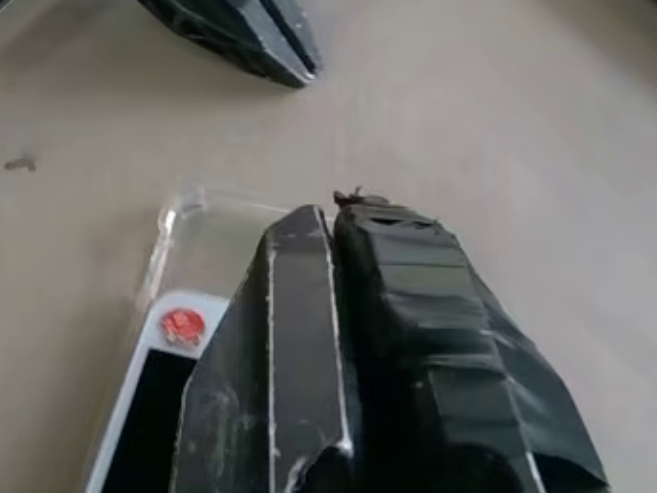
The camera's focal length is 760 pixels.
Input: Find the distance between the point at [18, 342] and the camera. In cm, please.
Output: Maybe 19 cm.
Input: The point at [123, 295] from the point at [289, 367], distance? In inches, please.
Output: Roughly 5 in in a straight line.
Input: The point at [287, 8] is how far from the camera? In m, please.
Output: Roughly 0.22 m.
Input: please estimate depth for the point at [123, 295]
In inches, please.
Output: 8 in from the camera.
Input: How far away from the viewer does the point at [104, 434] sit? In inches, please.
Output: 7 in or so.
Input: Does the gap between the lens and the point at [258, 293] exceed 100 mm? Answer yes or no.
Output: no
